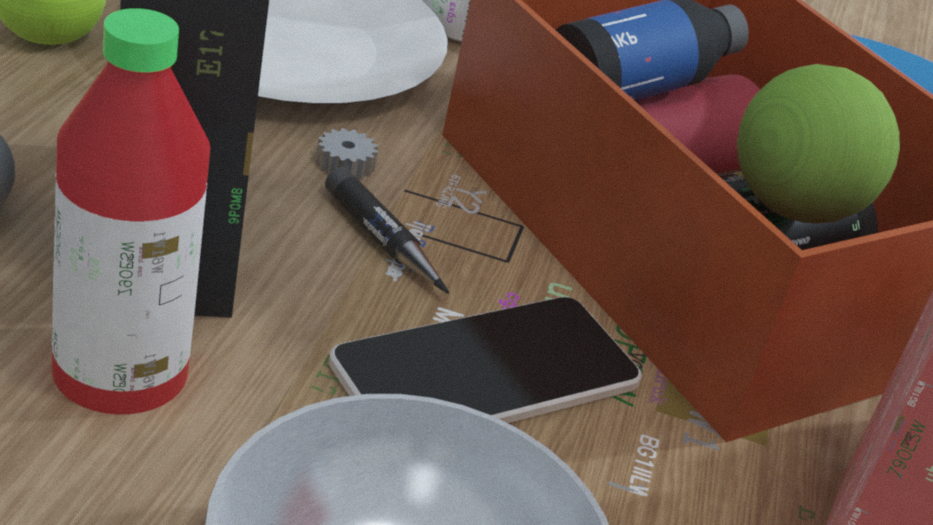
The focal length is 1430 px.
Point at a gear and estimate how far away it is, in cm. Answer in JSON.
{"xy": [347, 152], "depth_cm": 86.4}
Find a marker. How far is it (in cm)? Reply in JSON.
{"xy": [381, 224], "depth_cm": 80.7}
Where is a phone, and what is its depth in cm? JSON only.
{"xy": [495, 361], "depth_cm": 74.0}
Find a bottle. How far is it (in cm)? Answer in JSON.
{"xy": [658, 44], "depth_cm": 83.4}
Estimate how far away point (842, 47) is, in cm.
88.2
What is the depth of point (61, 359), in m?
0.66
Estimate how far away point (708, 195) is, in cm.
71.4
